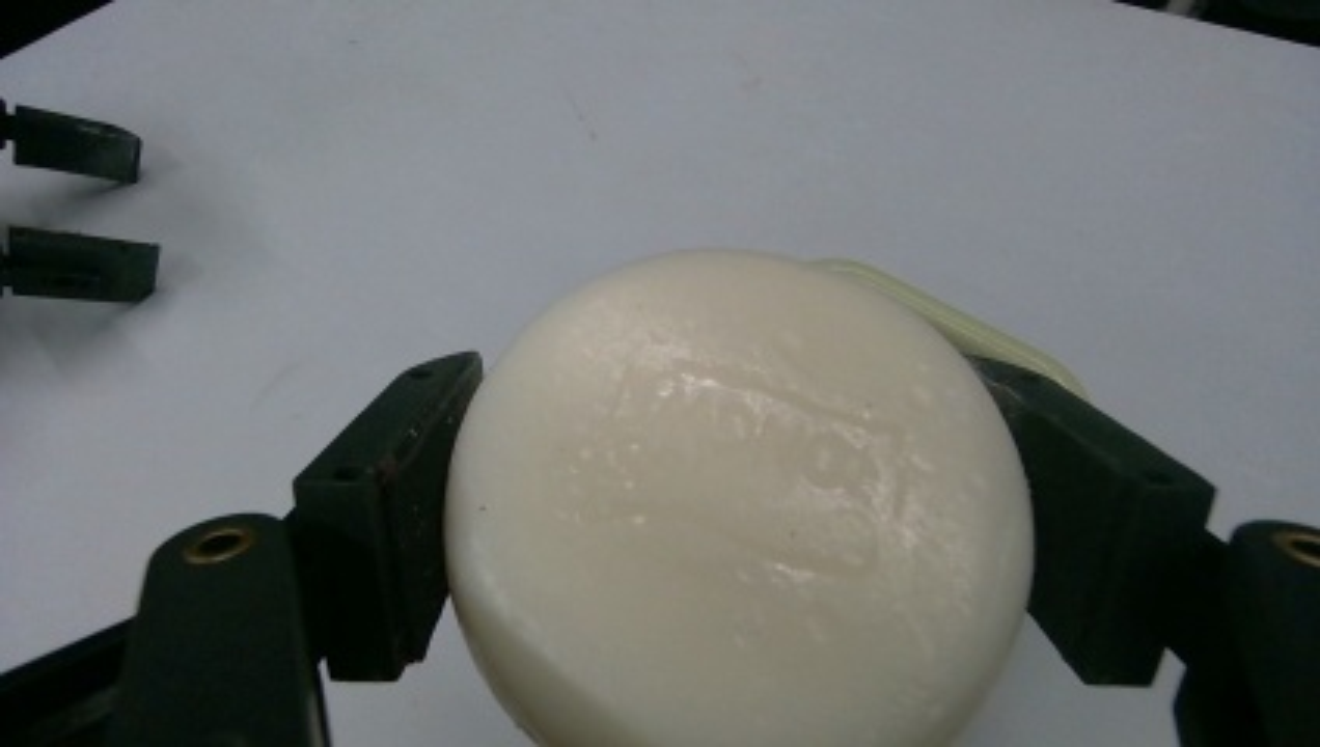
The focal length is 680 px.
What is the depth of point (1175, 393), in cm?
18.7
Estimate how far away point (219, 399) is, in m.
0.225
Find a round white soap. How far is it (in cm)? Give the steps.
Position in the image: (739, 508)
Edges: (449, 499), (1025, 499)
Span in pixels = 1025 - 449 = 576 px
Real span ~ 6.1 cm
Distance from the camera = focal length * real span / span in pixels = 680 * 6.1 / 576 = 7.2 cm
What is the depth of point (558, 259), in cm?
24.2
